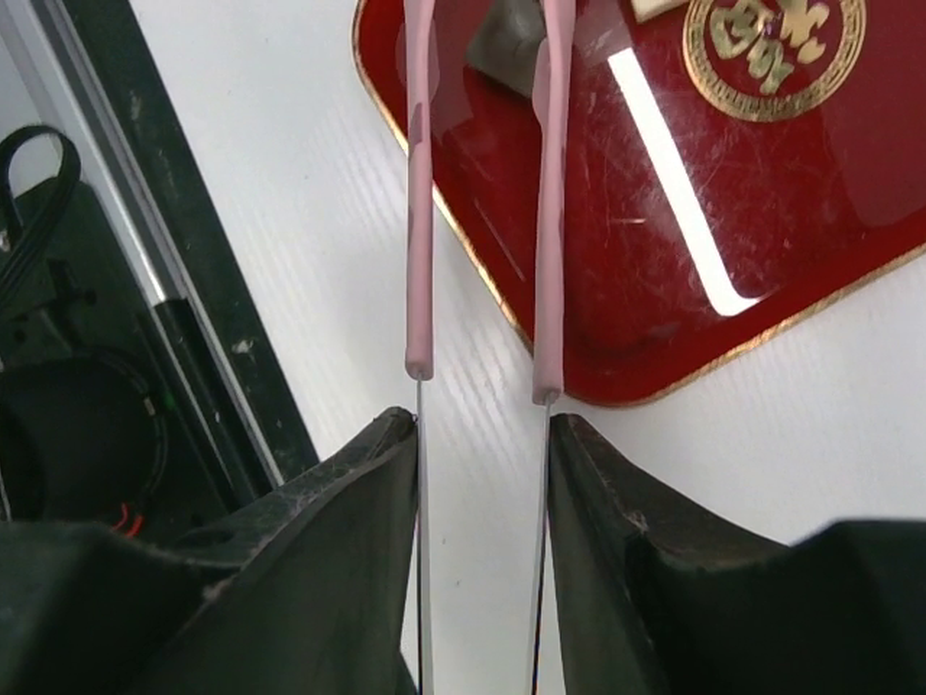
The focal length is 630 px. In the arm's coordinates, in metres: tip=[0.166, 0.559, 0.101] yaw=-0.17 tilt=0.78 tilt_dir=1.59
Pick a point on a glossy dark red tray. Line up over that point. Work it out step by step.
Glossy dark red tray: at (797, 141)
Going straight down, the gripper lands at: (527, 369)
Offset right in the picture ≈ 0.089 m
Offset up in the picture ≈ 0.078 m
Picture right, in the arm's axes = (cos(yaw), sin(yaw)) = (cos(-0.17), sin(-0.17)) = (0.986, -0.169)
Picture up, in the arm's axes = (-sin(yaw), cos(yaw)) = (0.169, 0.986)
Move = offset right × picture right + offset up × picture up = 0.089 × (0.986, -0.169) + 0.078 × (0.169, 0.986) = (0.101, 0.062) m
Goal = tip + move = (0.166, 0.559) + (0.101, 0.062) = (0.267, 0.621) m
Distance to move = √(0.101² + 0.062²) = 0.119 m
Lined up to begin with (within 0.02 m)? 0.119 ≥ 0.02, so no
